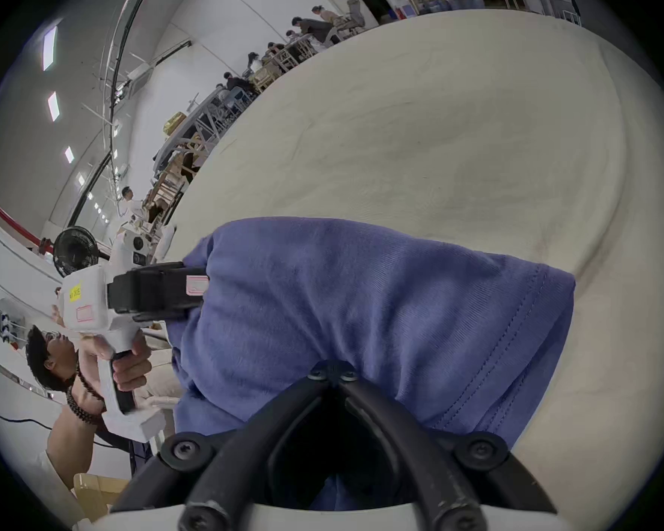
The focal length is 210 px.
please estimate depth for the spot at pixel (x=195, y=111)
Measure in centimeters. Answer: The estimated depth of the spot at pixel (x=195, y=111) from the camera is 84.9 cm.
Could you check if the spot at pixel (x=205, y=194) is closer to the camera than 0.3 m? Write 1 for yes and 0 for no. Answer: 0
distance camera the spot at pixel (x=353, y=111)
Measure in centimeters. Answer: In camera coordinates, the spot at pixel (x=353, y=111) has a depth of 23.1 cm.
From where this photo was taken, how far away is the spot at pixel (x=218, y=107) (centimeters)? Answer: The spot at pixel (x=218, y=107) is at a depth of 456.0 cm.
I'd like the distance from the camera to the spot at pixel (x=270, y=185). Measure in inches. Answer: The spot at pixel (x=270, y=185) lies at roughly 10.3 in from the camera.
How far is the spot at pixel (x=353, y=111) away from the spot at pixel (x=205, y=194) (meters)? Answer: The vector from the spot at pixel (x=353, y=111) to the spot at pixel (x=205, y=194) has a length of 0.441 m.
